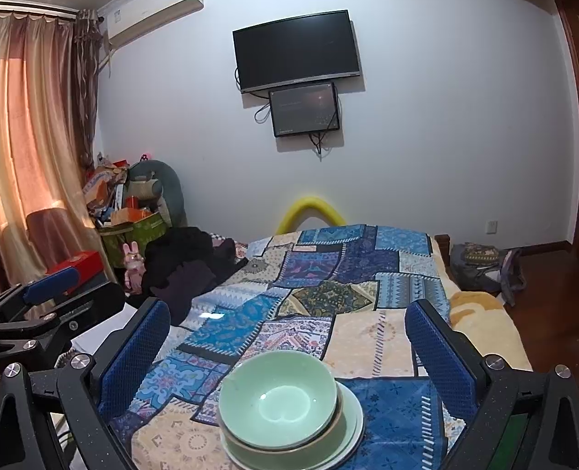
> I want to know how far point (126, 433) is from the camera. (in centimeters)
Point (126, 433) sits about 31.1 centimeters away.
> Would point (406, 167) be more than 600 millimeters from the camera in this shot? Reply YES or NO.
YES
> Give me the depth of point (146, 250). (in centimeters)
The camera is 100.1 centimeters from point (146, 250).
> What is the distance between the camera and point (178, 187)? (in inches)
Approximately 71.7 inches.
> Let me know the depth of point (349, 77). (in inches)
Roughly 57.1 inches.
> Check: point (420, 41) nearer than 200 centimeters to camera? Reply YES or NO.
YES
